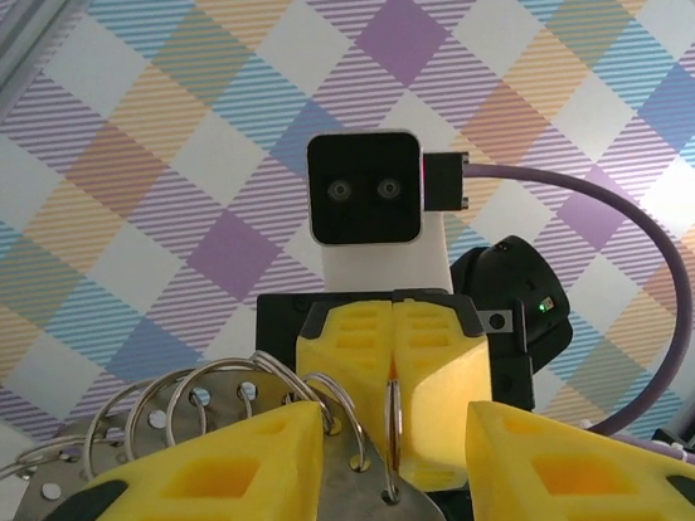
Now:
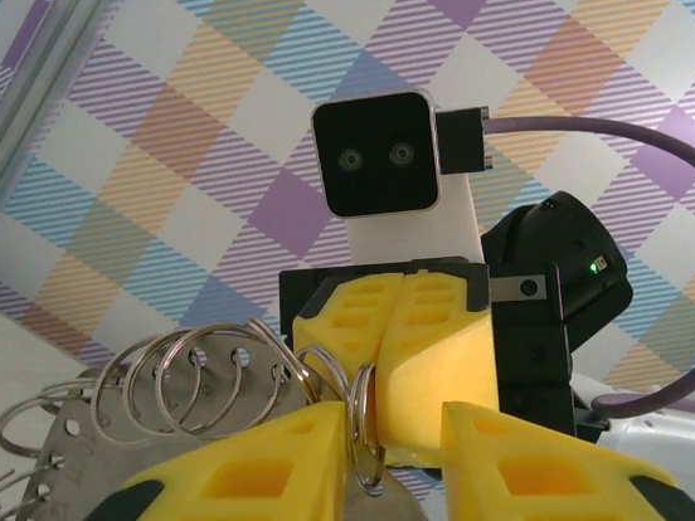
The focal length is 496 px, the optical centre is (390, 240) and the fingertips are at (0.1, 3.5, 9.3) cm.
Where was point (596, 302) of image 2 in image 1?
[541, 341]
